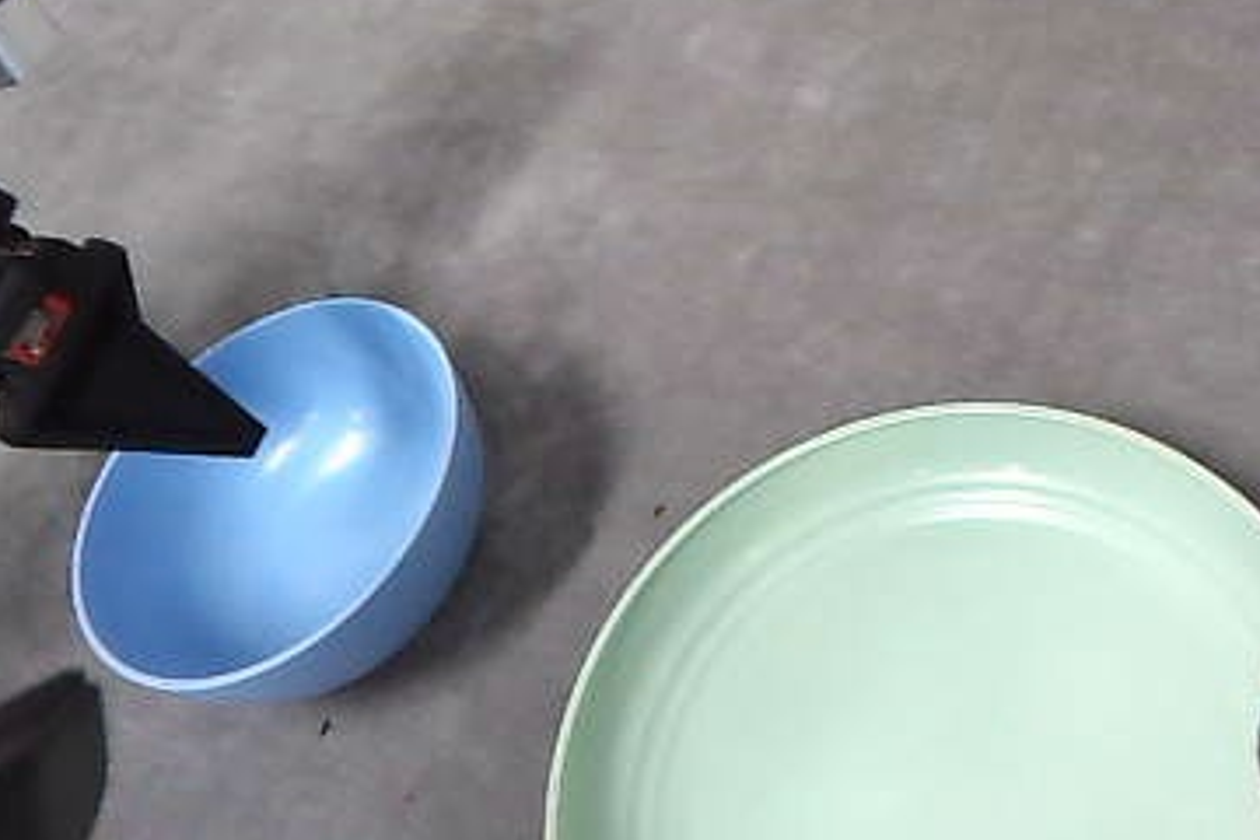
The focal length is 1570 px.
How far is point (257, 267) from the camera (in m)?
0.62
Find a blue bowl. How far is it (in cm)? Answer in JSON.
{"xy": [271, 572], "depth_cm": 51.0}
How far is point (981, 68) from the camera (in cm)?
52.7
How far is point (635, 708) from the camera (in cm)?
41.7
